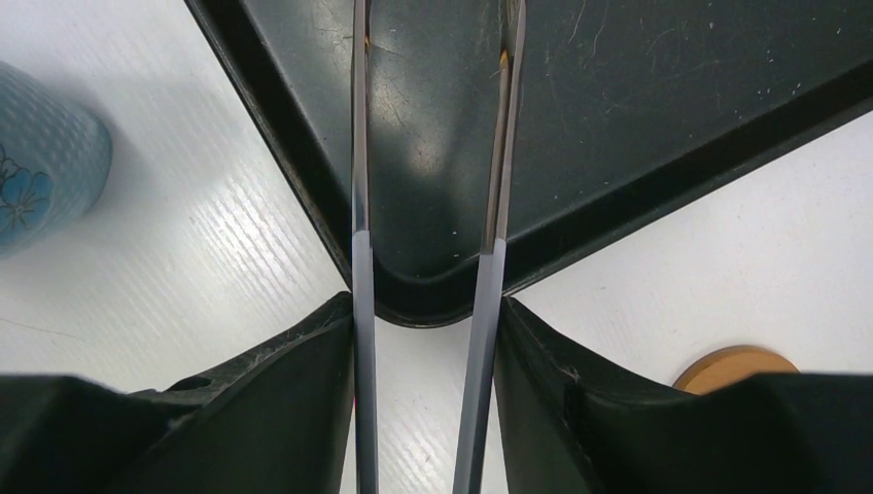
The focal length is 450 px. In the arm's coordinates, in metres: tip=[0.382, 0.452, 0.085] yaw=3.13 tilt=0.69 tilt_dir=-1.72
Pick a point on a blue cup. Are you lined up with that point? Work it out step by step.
Blue cup: pixel (56, 143)
Going straight down, the gripper lands at: (412, 256)
Error right in the image ≈ -0.121 m
Error up in the image ≈ 0.051 m
Image right, in the arm's axes = (cos(yaw), sin(yaw)) = (cos(3.13), sin(3.13)) = (-1.000, 0.012)
Image up, in the arm's axes = (-sin(yaw), cos(yaw)) = (-0.012, -1.000)
Move = error right * image right + error up * image up = -0.121 * (-1.000, 0.012) + 0.051 * (-0.012, -1.000) = (0.120, -0.052) m
Target = tip + move = (0.382, 0.452) + (0.120, -0.052) = (0.502, 0.400) m
Length of the move = sqrt(0.120^2 + (-0.052)^2) = 0.131 m
Lined up (within 0.02 m)? 0.131 >= 0.02, so no
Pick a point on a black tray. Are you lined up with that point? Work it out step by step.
Black tray: pixel (681, 90)
Going straight down, the gripper lands at: (412, 256)
Error right in the image ≈ 0.129 m
Error up in the image ≈ 0.081 m
Image right, in the arm's axes = (cos(yaw), sin(yaw)) = (cos(3.13), sin(3.13)) = (-1.000, 0.012)
Image up, in the arm's axes = (-sin(yaw), cos(yaw)) = (-0.012, -1.000)
Move = error right * image right + error up * image up = 0.129 * (-1.000, 0.012) + 0.081 * (-0.012, -1.000) = (-0.130, -0.079) m
Target = tip + move = (0.382, 0.452) + (-0.130, -0.079) = (0.252, 0.373) m
Length of the move = sqrt((-0.130)^2 + (-0.079)^2) = 0.152 m
Lined up (within 0.02 m)? 0.152 >= 0.02, so no
